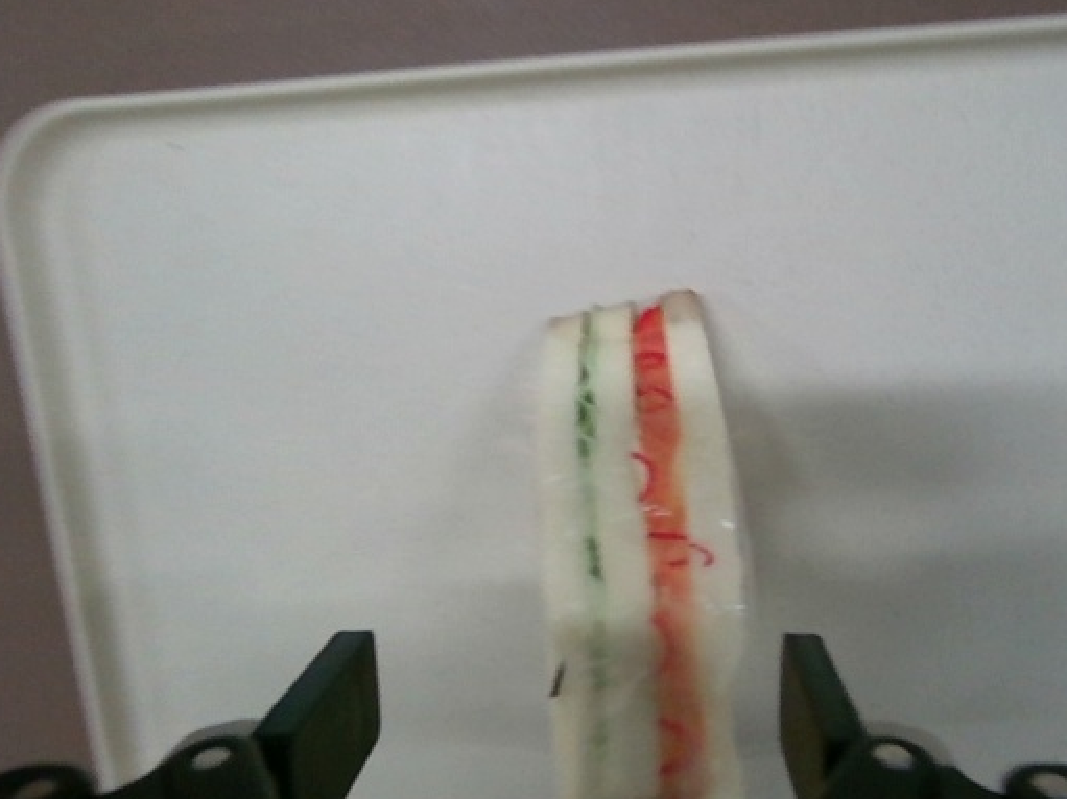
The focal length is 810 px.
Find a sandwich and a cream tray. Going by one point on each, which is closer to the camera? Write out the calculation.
Sandwich: pixel (639, 595), depth ≈ 18.6 cm
Cream tray: pixel (285, 303), depth ≈ 24.9 cm
Depths: 18.6 < 24.9
Closer to the camera: sandwich
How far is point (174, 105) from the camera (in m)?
0.242
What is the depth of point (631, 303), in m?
0.242
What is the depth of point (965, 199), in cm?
23.3
